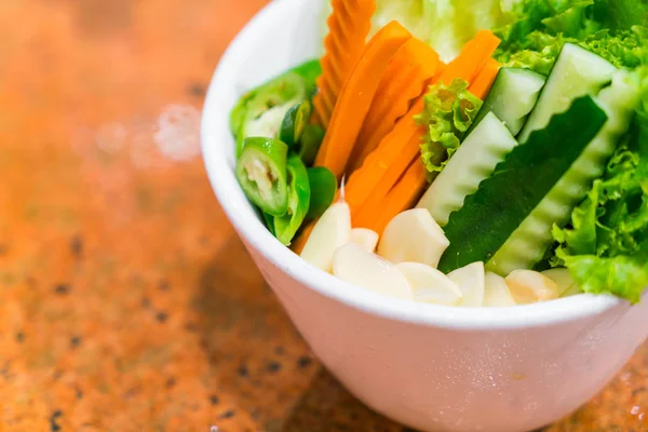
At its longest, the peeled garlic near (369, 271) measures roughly 0.025 metres.
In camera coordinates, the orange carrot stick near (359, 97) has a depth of 0.335 metres.
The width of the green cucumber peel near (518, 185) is 0.015 metres.
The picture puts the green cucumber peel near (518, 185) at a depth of 0.296 metres.
